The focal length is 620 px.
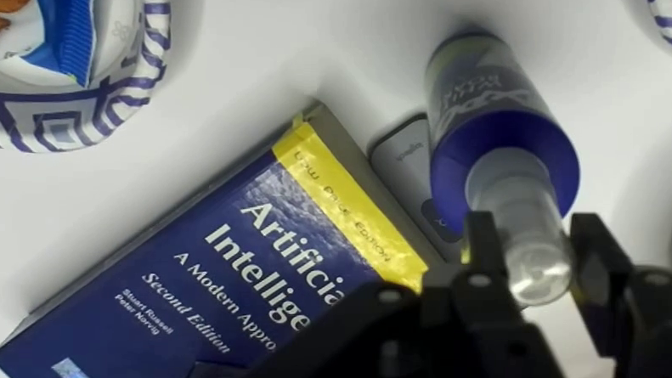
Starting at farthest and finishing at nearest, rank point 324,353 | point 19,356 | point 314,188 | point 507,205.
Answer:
point 19,356
point 314,188
point 507,205
point 324,353

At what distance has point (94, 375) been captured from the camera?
0.382 metres

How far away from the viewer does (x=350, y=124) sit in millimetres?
344

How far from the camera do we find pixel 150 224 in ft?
1.260

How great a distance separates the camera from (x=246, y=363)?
364 mm

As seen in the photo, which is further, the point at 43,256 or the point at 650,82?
the point at 43,256

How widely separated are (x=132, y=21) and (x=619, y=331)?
0.943 feet

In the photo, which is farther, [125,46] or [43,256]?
[43,256]

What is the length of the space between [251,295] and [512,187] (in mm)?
199

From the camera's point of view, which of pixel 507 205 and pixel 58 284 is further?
pixel 58 284

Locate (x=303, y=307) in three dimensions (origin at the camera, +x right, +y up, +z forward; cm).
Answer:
(-1.7, -6.4, 34.3)

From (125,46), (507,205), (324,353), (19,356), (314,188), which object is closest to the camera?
(324,353)

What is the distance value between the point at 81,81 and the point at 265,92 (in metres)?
0.094

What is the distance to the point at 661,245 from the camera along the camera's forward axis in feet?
1.167

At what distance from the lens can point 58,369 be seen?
0.384 m

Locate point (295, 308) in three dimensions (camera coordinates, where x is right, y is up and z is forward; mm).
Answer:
(-21, -65, 344)

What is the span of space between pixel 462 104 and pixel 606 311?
0.362ft

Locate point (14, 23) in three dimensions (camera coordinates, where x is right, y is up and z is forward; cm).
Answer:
(-14.2, 7.5, 30.1)

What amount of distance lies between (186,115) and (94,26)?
0.062 m

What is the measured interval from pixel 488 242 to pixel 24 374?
1.109 ft

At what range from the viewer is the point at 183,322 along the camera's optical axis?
0.358 metres

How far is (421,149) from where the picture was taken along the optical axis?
0.338 meters

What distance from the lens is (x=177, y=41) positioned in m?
0.336
